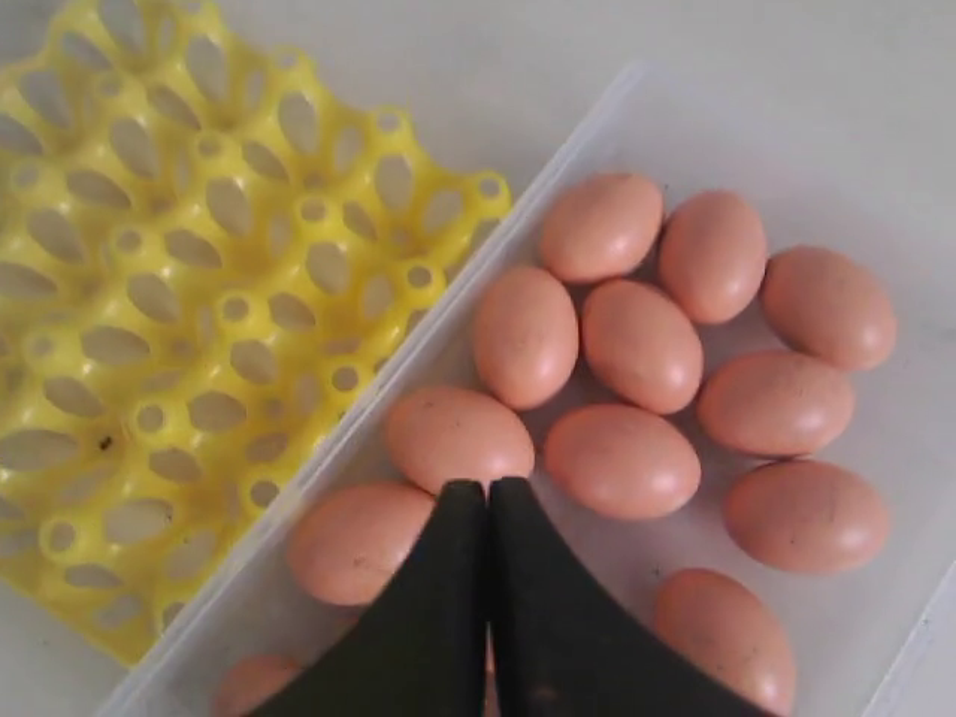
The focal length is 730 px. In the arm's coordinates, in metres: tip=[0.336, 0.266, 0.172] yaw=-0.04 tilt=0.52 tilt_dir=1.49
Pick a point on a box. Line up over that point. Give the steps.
Box: pixel (913, 433)
Going straight down, the gripper lands at: (457, 480)
Offset right in the image ≈ 0.198 m
Offset up in the image ≈ 0.025 m
Image right, in the arm's axes = (cos(yaw), sin(yaw)) = (cos(-0.04), sin(-0.04)) = (0.999, -0.040)
Image up, in the arm's axes = (-sin(yaw), cos(yaw)) = (0.040, 0.999)
Move = offset right · image right + offset up · image up = 0.198 · (0.999, -0.040) + 0.025 · (0.040, 0.999) = (0.199, 0.017) m
Goal = tip + move = (0.336, 0.266) + (0.199, 0.017) = (0.535, 0.283) m
Distance to move = √(0.199² + 0.017²) = 0.200 m
Lined up before the move (within 0.02 m)? 0.200 ≥ 0.02, so no
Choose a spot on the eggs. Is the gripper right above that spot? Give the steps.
Eggs: pixel (644, 344)
Going straight down, the gripper lands at: (457, 480)
Offset right in the image ≈ 0.067 m
Offset up in the image ≈ 0.054 m
Image right, in the arm's axes = (cos(yaw), sin(yaw)) = (cos(-0.04), sin(-0.04)) = (0.999, -0.040)
Image up, in the arm's axes = (-sin(yaw), cos(yaw)) = (0.040, 0.999)
Move = offset right · image right + offset up · image up = 0.067 · (0.999, -0.040) + 0.054 · (0.040, 0.999) = (0.069, 0.051) m
Goal = tip + move = (0.336, 0.266) + (0.069, 0.051) = (0.405, 0.317) m
Distance to move = √(0.069² + 0.051²) = 0.086 m
Lined up (within 0.02 m)? 0.086 ≥ 0.02, so no
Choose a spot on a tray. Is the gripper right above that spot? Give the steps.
Tray: pixel (193, 299)
Going straight down, the gripper lands at: (457, 480)
Offset right in the image ≈ -0.106 m
Offset up in the image ≈ 0.070 m
Image right, in the arm's axes = (cos(yaw), sin(yaw)) = (cos(-0.04), sin(-0.04)) = (0.999, -0.040)
Image up, in the arm's axes = (-sin(yaw), cos(yaw)) = (0.040, 0.999)
Move = offset right · image right + offset up · image up = -0.106 · (0.999, -0.040) + 0.070 · (0.040, 0.999) = (-0.103, 0.074) m
Goal = tip + move = (0.336, 0.266) + (-0.103, 0.074) = (0.233, 0.340) m
Distance to move = √((-0.103)² + 0.074²) = 0.127 m
Lined up (within 0.02 m)? 0.127 ≥ 0.02, so no
